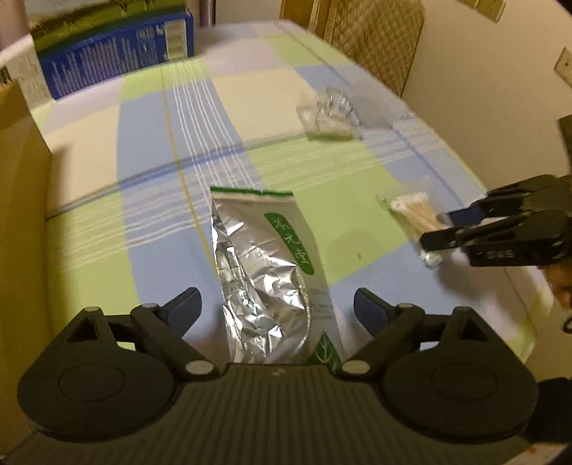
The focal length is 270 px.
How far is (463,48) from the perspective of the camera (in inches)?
21.30

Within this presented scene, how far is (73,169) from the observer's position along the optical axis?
247mm

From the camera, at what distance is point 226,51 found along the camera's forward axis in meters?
0.421

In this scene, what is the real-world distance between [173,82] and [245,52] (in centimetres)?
16.3

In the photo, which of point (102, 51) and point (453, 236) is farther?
point (102, 51)

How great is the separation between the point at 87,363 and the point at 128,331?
35 mm

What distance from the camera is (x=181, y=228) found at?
0.752ft

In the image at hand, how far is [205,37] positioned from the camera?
459mm

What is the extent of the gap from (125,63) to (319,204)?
405 mm

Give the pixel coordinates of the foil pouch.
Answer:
[264,271]

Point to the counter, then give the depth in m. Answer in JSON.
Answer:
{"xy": [150, 200], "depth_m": 0.240}

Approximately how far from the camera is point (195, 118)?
0.307m

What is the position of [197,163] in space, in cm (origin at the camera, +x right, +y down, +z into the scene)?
(-8.5, -6.7, 27.0)

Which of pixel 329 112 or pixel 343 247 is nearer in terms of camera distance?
pixel 343 247

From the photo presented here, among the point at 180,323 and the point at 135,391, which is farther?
the point at 180,323

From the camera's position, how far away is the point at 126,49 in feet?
1.048

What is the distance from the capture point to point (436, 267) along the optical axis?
9.30 inches

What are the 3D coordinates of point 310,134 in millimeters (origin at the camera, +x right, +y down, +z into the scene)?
(40, -114, 316)

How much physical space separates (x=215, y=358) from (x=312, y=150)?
23.9 cm
